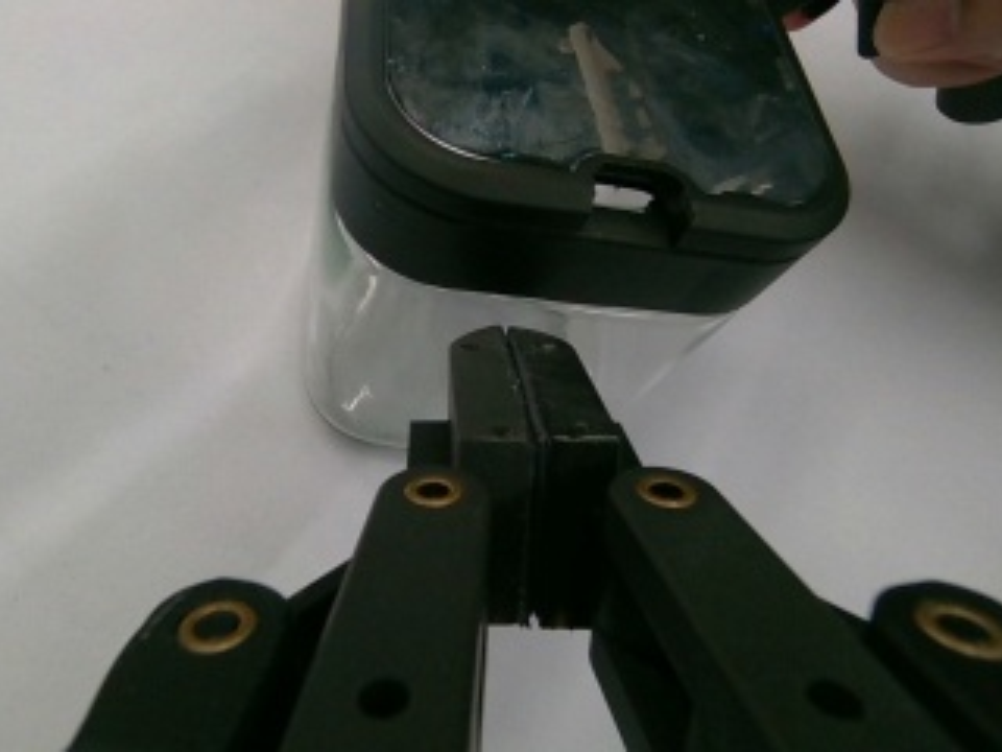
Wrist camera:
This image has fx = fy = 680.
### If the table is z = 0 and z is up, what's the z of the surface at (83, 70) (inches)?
It's 0.0 inches up.

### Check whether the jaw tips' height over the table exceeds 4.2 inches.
No.

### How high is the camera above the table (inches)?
It's 5.6 inches up.

